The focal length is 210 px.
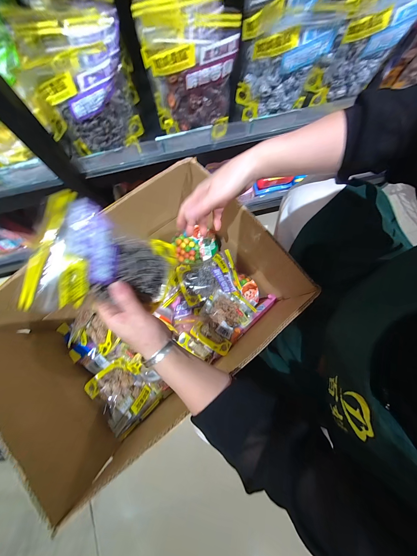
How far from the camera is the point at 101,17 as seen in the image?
295 mm

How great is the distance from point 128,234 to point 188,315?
304 mm

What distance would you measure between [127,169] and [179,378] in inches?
14.92

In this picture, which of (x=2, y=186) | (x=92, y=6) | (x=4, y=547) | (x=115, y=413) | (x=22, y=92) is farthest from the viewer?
(x=4, y=547)

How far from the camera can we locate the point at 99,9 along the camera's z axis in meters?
0.287

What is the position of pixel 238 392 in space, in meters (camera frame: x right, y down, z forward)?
(0.042, 0.161, 0.294)

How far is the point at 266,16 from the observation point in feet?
0.999

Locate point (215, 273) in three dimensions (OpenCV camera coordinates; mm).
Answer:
(19, -12, 545)

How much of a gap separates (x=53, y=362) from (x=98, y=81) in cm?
57.4

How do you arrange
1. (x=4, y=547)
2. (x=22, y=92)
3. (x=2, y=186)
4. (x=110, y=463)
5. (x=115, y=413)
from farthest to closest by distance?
(x=4, y=547) > (x=115, y=413) > (x=110, y=463) > (x=2, y=186) > (x=22, y=92)

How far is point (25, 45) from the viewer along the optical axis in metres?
0.288

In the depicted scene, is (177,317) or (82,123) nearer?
(82,123)

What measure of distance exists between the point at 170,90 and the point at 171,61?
0.044 m

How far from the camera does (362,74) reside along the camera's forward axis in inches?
14.32

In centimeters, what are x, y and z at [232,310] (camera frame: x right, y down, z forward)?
(6.3, 8.6, 54.9)

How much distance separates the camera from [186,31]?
0.273 metres

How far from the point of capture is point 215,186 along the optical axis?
0.933 ft

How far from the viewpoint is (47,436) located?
0.376m

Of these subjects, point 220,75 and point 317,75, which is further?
point 317,75

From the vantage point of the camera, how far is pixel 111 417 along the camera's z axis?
1.654 ft

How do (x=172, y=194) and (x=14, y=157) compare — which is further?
(x=172, y=194)

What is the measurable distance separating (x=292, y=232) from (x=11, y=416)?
22.68 inches

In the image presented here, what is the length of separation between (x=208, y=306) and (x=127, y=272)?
0.348 meters
